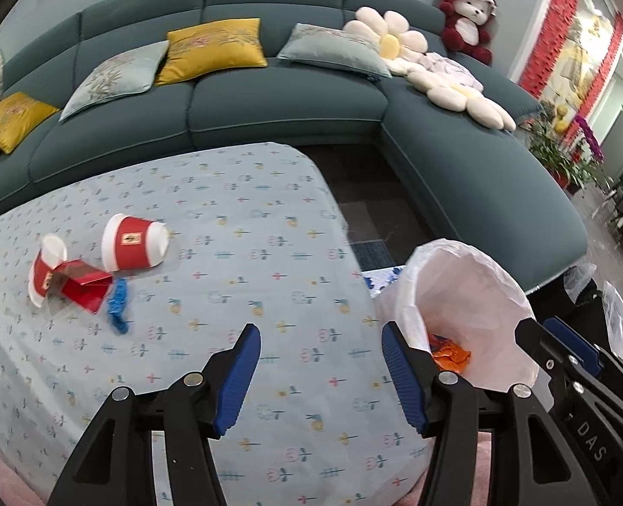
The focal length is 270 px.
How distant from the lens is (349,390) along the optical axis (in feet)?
0.801

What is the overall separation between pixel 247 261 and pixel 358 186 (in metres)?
0.879

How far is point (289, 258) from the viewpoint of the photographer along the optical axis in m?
0.328

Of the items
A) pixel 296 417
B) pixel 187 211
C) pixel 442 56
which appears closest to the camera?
pixel 296 417

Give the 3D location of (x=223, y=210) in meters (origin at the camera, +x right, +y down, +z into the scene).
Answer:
(-0.126, -0.061, 0.362)

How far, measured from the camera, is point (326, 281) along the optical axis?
12.42 inches

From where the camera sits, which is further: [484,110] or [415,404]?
[484,110]

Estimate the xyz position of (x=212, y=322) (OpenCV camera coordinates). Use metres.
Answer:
(-0.108, 0.076, 0.268)

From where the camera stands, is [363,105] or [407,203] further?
[407,203]

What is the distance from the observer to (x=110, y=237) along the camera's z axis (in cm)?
26.4

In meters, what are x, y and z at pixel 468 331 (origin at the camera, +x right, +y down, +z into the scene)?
(0.291, 0.144, 0.415)

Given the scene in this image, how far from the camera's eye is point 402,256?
35.81 inches

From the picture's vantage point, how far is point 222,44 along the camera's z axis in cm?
72.4

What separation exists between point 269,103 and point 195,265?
0.658m

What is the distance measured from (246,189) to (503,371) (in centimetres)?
49.4

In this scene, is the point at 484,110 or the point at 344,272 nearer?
the point at 344,272

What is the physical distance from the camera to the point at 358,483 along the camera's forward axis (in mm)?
185

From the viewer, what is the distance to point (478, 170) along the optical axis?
0.602 metres

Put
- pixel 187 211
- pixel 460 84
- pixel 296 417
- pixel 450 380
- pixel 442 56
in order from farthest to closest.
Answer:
pixel 442 56 > pixel 460 84 > pixel 187 211 > pixel 296 417 > pixel 450 380

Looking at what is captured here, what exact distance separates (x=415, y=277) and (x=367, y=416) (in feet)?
0.532

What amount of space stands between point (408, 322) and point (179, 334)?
247 millimetres

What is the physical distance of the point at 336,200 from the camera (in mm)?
1030

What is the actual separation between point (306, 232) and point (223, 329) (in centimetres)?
16.5
